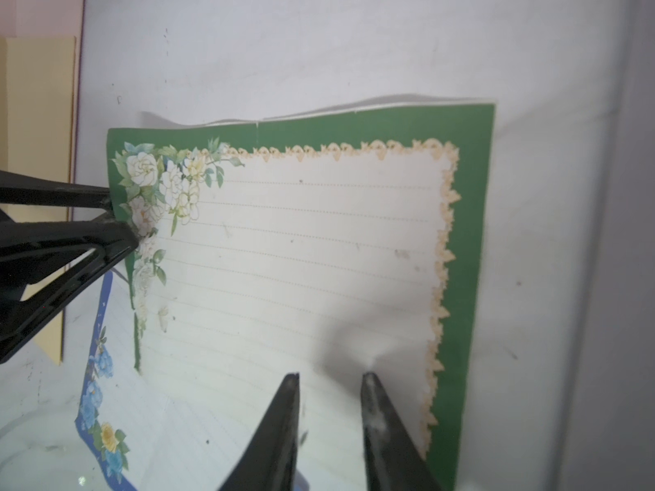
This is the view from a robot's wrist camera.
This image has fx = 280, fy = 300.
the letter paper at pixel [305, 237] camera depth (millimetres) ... 105
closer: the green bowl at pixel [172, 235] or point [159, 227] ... green bowl not found
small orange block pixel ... not in this picture
